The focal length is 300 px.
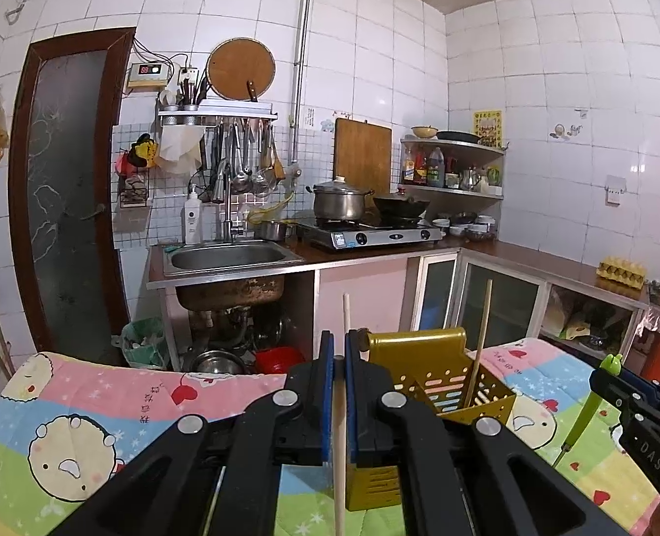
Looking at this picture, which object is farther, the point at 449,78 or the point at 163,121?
the point at 449,78

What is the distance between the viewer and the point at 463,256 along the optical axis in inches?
61.79

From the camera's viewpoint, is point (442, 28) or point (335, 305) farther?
point (442, 28)

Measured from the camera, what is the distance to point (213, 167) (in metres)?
1.301

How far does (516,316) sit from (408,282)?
0.606 m

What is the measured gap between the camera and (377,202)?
62.24 inches

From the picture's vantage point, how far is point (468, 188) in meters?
1.797

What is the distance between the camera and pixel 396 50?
5.617 ft

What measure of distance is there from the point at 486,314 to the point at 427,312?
1.369 meters

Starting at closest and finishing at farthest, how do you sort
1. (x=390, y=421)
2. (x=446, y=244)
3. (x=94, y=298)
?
(x=390, y=421)
(x=94, y=298)
(x=446, y=244)

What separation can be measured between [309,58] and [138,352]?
172.4 centimetres

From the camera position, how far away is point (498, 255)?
144.3cm

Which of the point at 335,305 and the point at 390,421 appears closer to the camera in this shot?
the point at 390,421

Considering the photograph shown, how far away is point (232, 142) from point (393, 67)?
1.272 m

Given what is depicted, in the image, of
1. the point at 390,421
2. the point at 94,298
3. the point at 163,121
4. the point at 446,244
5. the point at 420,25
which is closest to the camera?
the point at 390,421

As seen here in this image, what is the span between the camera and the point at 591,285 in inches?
38.00

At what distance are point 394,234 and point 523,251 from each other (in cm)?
91.6

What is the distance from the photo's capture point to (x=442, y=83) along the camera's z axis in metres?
2.001

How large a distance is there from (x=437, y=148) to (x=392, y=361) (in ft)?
6.375

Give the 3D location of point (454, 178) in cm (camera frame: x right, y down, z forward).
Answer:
(82.5, -59.9, 184.8)

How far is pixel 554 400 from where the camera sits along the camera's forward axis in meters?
0.349

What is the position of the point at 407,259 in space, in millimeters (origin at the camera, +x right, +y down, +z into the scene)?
(384, -43, 1468)

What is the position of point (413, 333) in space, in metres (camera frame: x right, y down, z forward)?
(0.082, 0.064, 0.285)
